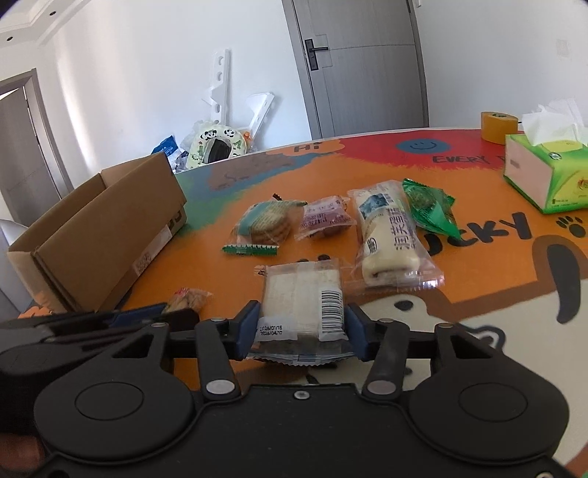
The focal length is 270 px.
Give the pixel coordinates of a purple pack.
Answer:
[325,217]

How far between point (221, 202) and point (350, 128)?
5.463ft

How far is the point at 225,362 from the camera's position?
2.68 inches

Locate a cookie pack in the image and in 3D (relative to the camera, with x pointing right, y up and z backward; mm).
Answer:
[265,223], at (-31, 18, -245)

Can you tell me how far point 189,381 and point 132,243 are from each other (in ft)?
0.517

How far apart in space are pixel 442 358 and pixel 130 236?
0.269 m

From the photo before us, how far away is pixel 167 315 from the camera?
16.5 centimetres

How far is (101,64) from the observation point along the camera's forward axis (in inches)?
57.67

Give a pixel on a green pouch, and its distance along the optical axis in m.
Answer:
[428, 206], 0.200 m

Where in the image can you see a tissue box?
[548,173]

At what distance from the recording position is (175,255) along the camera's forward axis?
0.277 meters

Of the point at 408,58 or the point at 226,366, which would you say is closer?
the point at 226,366

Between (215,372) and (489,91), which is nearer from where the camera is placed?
(215,372)

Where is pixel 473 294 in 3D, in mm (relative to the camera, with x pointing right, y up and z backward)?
(116, -35, -157)

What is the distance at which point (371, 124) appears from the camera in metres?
1.757

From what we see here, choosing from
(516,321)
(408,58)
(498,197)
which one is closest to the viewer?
(516,321)

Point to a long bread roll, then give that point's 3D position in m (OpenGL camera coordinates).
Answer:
(388,235), at (0.058, 0.005, -0.177)

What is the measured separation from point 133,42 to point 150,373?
241.8 centimetres

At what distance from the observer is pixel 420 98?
1.602m

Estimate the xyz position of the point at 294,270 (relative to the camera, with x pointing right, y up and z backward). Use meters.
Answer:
(-0.003, -0.015, -0.152)

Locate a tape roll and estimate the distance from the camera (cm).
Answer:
(498, 127), 36.3 cm

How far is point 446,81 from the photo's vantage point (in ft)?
3.946

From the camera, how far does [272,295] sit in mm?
140
